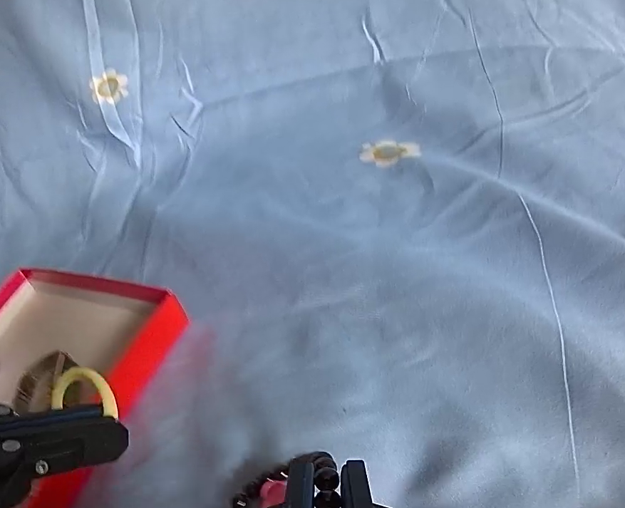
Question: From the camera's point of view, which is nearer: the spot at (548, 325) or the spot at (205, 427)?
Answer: spot at (548, 325)

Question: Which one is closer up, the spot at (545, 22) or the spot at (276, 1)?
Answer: spot at (545, 22)

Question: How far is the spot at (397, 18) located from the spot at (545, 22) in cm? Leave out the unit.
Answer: 13

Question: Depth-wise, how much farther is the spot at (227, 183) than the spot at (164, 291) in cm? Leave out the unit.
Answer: 12

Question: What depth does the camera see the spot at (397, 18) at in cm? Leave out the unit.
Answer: 37

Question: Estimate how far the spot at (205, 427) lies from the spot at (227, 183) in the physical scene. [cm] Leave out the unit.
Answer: 22

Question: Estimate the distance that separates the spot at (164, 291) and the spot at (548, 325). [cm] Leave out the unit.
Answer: 20

